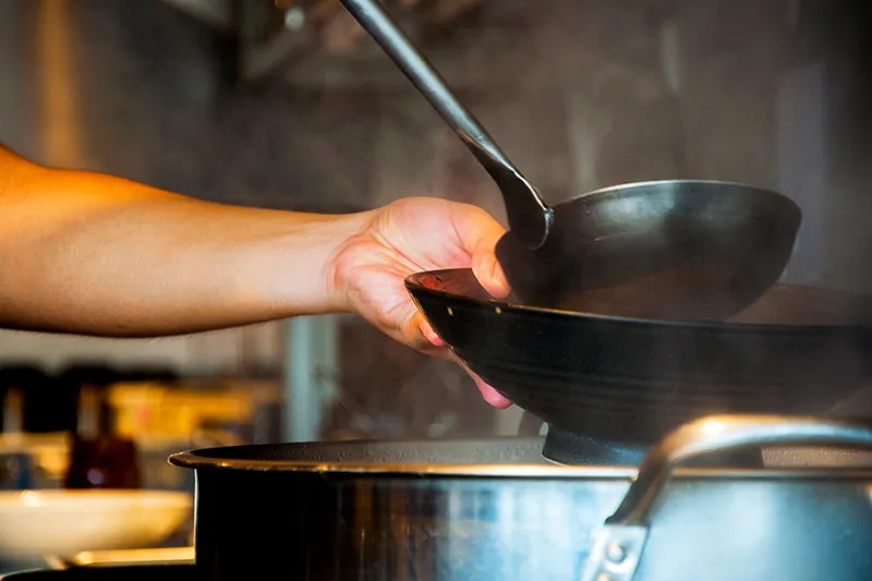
The image puts the brown bottle @ x=100, y=448 at a depth of 2.62 metres.
